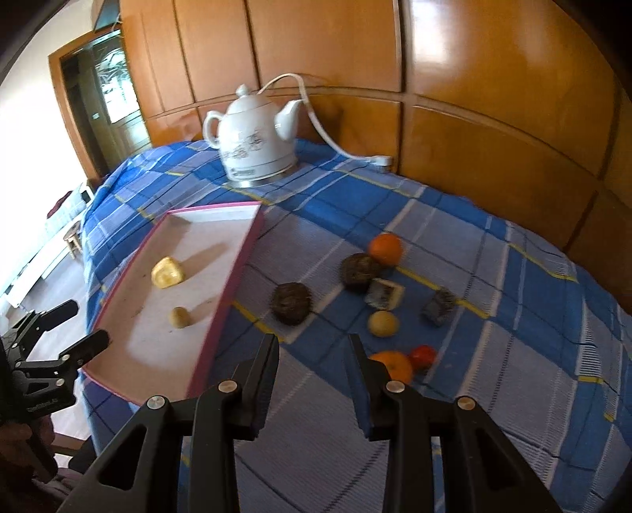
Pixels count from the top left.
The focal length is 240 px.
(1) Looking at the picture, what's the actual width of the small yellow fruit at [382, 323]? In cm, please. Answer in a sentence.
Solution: That'd be about 3.1 cm.
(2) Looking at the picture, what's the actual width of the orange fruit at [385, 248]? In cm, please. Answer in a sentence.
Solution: That'd be about 3.8 cm.
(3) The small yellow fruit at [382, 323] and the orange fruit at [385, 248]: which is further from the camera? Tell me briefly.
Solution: The orange fruit, by depth.
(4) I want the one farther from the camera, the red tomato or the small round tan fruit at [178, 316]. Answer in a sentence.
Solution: The small round tan fruit is the more distant one.
